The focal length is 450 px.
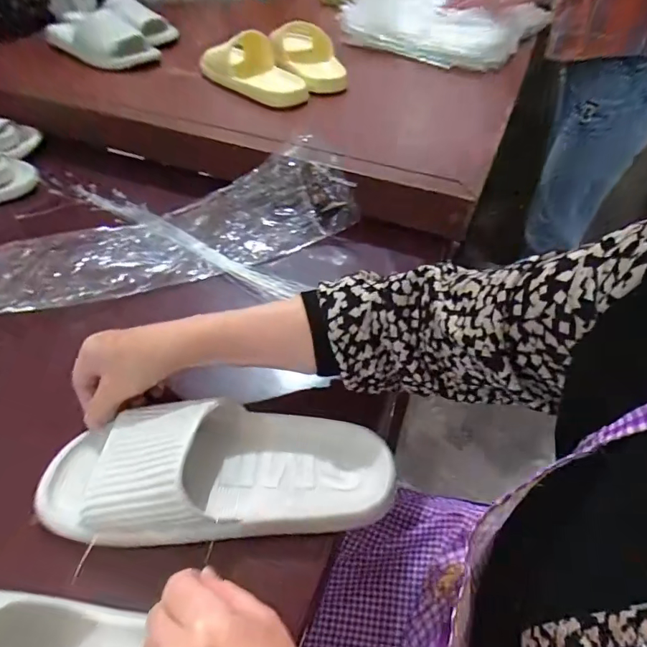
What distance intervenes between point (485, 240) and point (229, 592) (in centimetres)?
145.4

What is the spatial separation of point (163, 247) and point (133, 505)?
35.8 cm

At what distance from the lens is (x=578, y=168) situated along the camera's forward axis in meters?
1.06

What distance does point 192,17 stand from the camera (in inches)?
44.00

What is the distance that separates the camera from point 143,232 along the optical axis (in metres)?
0.60

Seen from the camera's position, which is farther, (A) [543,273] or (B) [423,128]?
(B) [423,128]

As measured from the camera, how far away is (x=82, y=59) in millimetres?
814

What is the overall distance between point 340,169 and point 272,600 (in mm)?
488

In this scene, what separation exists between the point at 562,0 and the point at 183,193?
2.892ft

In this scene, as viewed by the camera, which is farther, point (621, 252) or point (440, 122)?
point (440, 122)

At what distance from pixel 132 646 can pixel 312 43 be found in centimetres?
94.7

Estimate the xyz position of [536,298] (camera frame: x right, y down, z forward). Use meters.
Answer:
(0.131, -0.016, 0.275)

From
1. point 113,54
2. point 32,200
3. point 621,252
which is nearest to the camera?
point 621,252

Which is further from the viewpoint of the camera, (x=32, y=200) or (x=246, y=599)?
(x=32, y=200)

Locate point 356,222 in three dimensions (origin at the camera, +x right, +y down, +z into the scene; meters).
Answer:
(0.044, -0.135, 0.604)

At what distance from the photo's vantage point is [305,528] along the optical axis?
35.4cm

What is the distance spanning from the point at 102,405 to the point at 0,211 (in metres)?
0.45

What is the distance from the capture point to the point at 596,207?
3.882 feet

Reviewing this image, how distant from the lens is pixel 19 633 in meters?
0.32

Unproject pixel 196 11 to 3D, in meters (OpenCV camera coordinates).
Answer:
(-0.311, -0.765, 1.102)

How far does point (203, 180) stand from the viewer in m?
0.69

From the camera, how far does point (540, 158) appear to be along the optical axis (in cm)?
130.6

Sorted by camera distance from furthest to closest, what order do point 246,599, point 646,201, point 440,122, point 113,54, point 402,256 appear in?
point 646,201
point 440,122
point 113,54
point 402,256
point 246,599
